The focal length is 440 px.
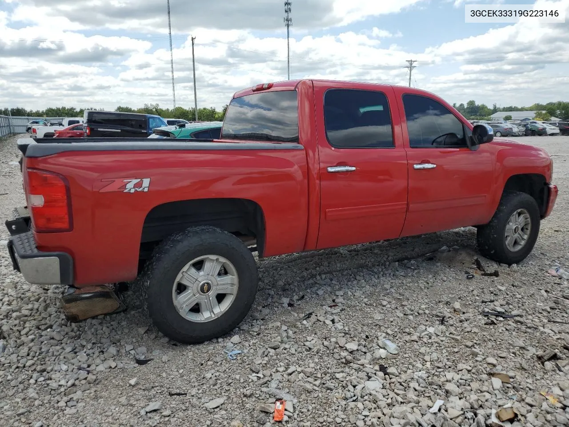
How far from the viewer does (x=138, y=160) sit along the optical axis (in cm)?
289

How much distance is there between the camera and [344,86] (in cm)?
394

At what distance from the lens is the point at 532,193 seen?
212 inches

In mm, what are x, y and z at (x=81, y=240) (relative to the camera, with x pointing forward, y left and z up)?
(2826, 1315, -177)

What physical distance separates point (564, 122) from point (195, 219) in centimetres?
4481

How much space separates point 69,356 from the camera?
3197 millimetres

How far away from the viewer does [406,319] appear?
3.74m

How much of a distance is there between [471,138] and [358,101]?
142 centimetres

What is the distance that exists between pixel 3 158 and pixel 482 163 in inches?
783

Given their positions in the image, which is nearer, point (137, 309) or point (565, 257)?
point (137, 309)

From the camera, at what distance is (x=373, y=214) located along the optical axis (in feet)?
13.1

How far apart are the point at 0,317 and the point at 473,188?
15.2 feet

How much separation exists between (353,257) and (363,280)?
2.30ft

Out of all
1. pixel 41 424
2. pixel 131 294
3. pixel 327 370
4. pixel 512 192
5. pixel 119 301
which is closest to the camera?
pixel 41 424

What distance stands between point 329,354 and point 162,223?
1.61m

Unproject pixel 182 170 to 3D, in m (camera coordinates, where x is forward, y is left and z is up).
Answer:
(3.04, 0.71, 0.30)

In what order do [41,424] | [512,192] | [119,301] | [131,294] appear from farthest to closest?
[512,192] > [131,294] > [119,301] > [41,424]

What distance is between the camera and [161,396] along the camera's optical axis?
9.10 ft

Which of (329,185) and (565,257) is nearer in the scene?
(329,185)

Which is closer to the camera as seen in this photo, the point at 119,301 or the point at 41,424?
the point at 41,424

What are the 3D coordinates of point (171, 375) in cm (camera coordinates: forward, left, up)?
(298, 77, -110)

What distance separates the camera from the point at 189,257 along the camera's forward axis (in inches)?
123

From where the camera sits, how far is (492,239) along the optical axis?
492cm
